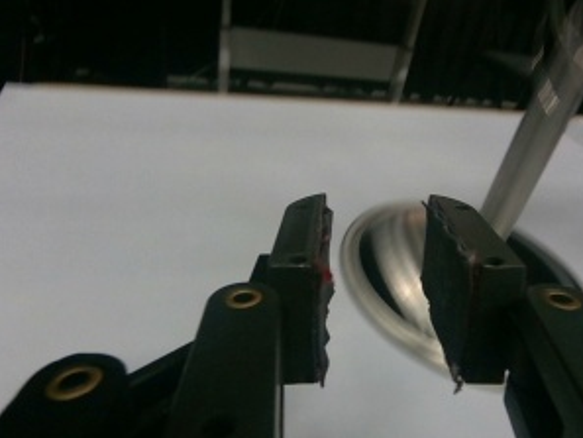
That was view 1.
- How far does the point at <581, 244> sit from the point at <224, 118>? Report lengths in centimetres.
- Approx. 29.2 centimetres
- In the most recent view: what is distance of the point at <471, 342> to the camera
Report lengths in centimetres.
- Approx. 7.3 centimetres
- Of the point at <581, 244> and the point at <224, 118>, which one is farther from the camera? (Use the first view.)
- The point at <224, 118>
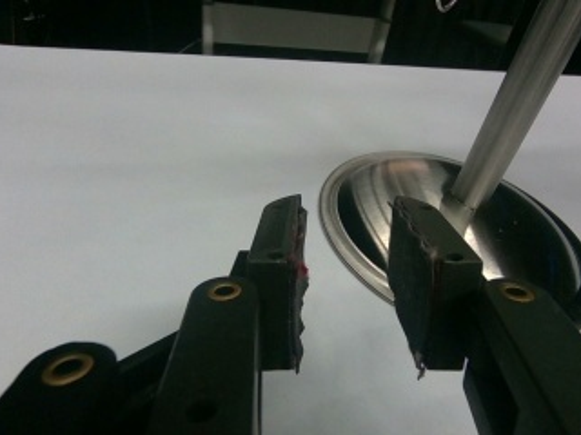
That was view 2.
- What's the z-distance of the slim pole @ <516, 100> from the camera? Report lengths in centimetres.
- Approx. 16.2 centimetres
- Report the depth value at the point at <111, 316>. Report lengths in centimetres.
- Approx. 14.5 centimetres
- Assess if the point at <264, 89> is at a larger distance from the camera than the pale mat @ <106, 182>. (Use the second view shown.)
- Yes
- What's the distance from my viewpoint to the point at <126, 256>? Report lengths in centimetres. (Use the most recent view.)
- Approx. 16.8 centimetres
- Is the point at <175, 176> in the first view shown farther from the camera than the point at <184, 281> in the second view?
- Yes
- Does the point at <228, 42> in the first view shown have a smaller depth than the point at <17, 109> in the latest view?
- No
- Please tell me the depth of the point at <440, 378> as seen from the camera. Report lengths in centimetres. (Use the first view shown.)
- Approx. 18.0 centimetres
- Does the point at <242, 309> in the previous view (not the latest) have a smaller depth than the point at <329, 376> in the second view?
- Yes
